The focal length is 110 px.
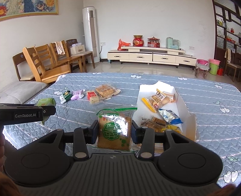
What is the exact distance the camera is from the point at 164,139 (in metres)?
0.077

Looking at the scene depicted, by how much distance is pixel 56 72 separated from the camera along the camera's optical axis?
1125mm

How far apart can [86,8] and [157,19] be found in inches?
70.05

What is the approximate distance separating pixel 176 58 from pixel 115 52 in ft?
4.884

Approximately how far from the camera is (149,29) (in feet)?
7.449

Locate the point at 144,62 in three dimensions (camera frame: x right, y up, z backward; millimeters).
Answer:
(709, 783, -2510)

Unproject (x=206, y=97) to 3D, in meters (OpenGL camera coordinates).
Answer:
(0.437, -0.007, -0.398)

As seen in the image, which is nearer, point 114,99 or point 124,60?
point 114,99

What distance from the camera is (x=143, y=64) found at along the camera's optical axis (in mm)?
2599

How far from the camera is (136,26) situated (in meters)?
2.327

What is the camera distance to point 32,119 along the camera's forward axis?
105 mm

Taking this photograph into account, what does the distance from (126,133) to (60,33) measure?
8.456ft

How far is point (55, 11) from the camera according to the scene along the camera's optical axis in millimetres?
1595

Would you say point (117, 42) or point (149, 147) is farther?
point (117, 42)

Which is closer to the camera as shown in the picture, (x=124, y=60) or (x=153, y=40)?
(x=153, y=40)

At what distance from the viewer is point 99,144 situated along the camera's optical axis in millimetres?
109

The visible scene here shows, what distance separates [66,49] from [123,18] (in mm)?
1587
